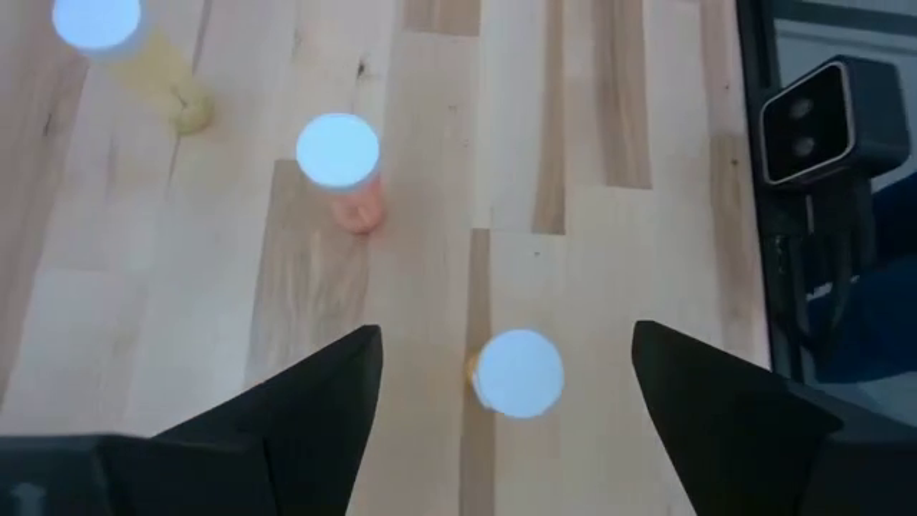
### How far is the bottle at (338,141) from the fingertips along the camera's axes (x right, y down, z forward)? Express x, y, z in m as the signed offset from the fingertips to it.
(-0.050, -0.058, 0.040)

